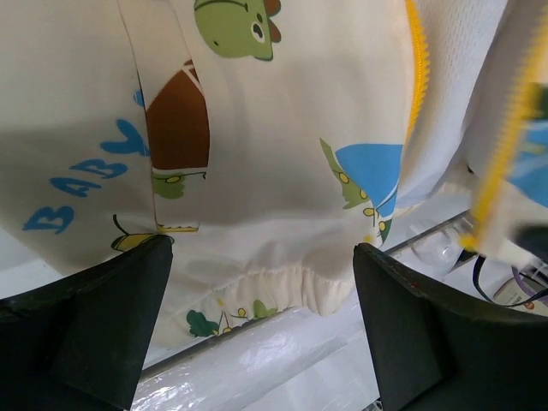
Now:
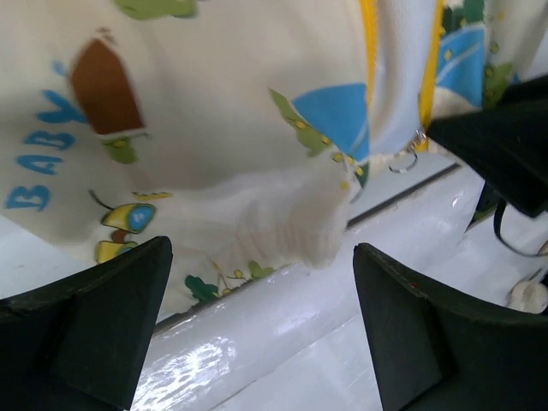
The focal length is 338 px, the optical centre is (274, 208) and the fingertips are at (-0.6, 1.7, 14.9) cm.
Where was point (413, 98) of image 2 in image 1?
[441, 168]
